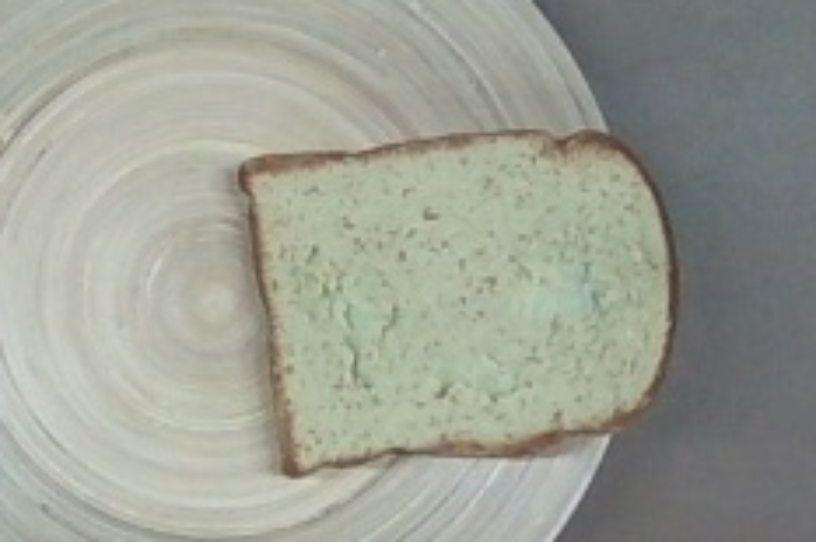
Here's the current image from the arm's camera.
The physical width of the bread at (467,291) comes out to 14.0 cm.
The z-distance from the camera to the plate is 51.1 cm.
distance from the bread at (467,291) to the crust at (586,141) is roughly 6.4 cm
